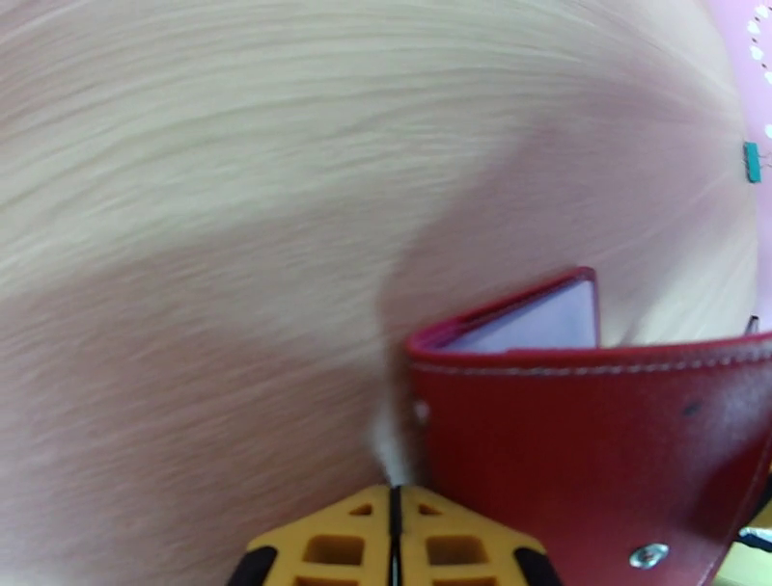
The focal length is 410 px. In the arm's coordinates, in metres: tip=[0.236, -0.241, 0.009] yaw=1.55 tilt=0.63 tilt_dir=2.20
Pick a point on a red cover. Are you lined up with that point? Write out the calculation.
Red cover: pixel (579, 453)
Where the gripper would land if lowered straight down: (390, 492)
Error right in the picture ≈ 0.019 m
Error up in the picture ≈ 0.022 m
Picture right, in the arm's axes = (cos(yaw), sin(yaw)) = (cos(1.55), sin(1.55)) = (0.021, 1.000)
Picture up, in the arm's axes = (-sin(yaw), cos(yaw)) = (-1.000, 0.021)
Move = error right · picture right + error up · picture up = 0.019 · (0.021, 1.000) + 0.022 · (-1.000, 0.021) = (-0.022, 0.019) m
Target = tip + move = (0.236, -0.241) + (-0.022, 0.019) = (0.214, -0.222) m
Distance to move = √((-0.022)² + 0.019²) = 0.029 m
Lined up (within 0.02 m)? 0.029 ≥ 0.02, so no
